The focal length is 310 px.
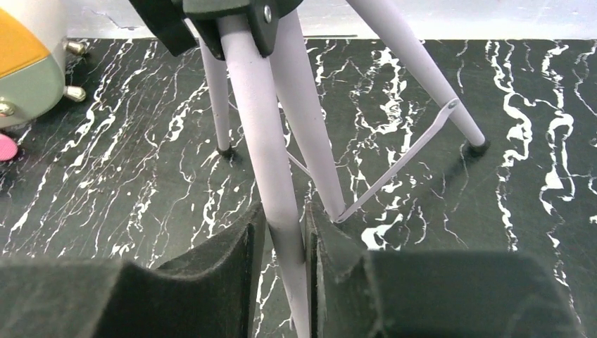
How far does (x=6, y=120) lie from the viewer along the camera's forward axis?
18.65 inches

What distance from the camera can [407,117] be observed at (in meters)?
0.370

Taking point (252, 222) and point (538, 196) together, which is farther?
point (538, 196)

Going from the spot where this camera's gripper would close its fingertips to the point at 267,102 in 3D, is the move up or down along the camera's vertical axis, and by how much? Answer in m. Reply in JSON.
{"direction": "up", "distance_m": 0.046}

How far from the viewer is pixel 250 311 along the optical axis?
11.2 cm

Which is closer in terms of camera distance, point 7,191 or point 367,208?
point 367,208

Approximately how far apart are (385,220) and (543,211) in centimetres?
14.9

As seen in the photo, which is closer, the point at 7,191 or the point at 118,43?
the point at 7,191

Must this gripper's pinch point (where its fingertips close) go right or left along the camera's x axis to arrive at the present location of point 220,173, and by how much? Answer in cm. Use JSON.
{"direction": "left", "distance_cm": 9.3}

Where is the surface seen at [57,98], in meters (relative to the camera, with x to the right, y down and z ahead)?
(-0.382, -0.116, 0.477)

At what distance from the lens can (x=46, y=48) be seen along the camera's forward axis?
1.377 feet

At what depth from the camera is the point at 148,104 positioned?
0.477 m

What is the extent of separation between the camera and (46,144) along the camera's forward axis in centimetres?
48.5

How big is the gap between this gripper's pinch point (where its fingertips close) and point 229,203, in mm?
233

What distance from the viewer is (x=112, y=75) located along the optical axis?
528mm

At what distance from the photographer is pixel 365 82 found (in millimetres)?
407

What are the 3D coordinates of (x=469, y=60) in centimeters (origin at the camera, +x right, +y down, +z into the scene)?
(21.9, -14.2, 38.7)

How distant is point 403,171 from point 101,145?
43.3 cm

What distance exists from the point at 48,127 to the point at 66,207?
0.175 meters

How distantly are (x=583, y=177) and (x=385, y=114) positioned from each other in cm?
20.6

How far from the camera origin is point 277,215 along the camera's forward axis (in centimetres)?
13.6

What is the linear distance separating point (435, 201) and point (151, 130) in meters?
0.396

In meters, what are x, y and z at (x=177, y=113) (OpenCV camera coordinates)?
(-0.182, -0.088, 0.454)

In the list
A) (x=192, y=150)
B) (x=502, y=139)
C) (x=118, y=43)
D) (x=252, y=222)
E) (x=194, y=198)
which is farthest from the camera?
(x=118, y=43)

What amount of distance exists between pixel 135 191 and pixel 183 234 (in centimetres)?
10.4

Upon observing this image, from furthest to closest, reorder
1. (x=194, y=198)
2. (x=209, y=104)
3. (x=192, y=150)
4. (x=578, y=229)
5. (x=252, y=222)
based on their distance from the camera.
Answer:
(x=209, y=104) → (x=192, y=150) → (x=194, y=198) → (x=578, y=229) → (x=252, y=222)

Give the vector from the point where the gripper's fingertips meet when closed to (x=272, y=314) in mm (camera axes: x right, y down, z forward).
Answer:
(-19, 125, 155)
